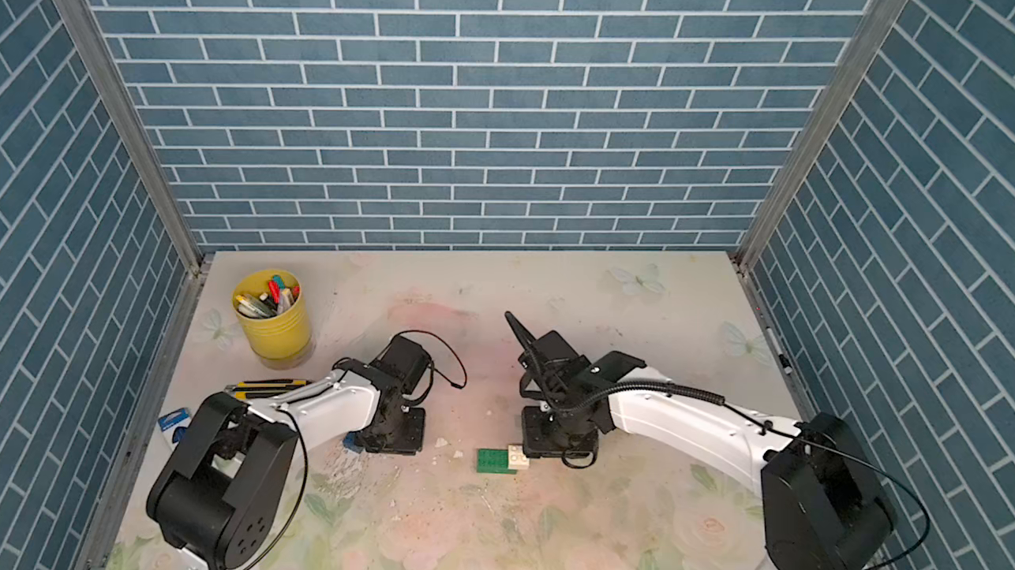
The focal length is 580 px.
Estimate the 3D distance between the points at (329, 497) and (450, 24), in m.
0.753
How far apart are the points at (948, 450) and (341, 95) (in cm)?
103.5
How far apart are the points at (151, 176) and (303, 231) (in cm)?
29.9
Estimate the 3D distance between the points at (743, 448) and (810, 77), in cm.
76.2
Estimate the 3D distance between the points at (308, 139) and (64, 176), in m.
0.384
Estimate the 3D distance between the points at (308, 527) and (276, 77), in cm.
71.9
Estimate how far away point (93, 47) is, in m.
0.889
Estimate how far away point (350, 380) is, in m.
0.671
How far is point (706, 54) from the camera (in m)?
0.935
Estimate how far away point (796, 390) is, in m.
1.097
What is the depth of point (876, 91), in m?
0.909
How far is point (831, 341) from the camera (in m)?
1.008
